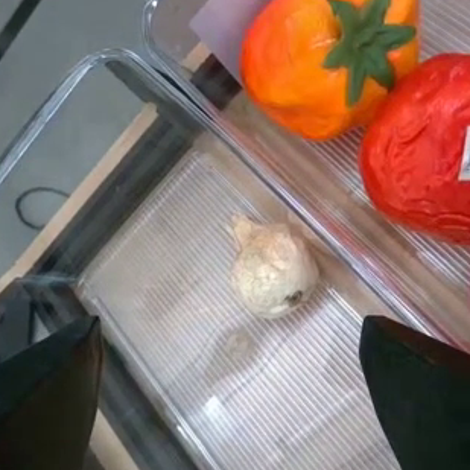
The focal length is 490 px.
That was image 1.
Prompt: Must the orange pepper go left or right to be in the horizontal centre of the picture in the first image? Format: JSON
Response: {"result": "left"}

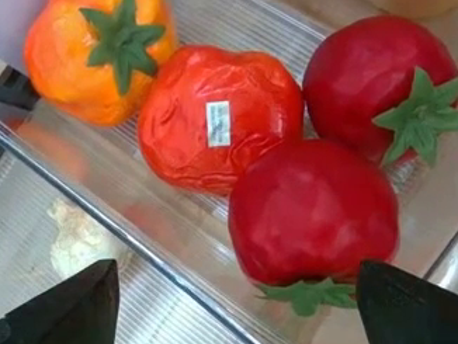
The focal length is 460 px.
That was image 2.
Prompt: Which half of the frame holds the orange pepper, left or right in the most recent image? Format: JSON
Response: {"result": "left"}

